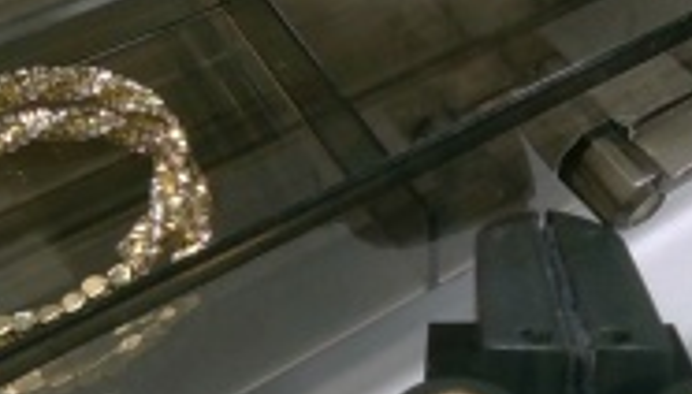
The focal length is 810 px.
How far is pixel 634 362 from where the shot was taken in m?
0.074

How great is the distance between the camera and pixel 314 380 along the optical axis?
17.7 cm

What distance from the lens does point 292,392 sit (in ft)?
0.579

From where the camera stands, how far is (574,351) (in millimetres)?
75
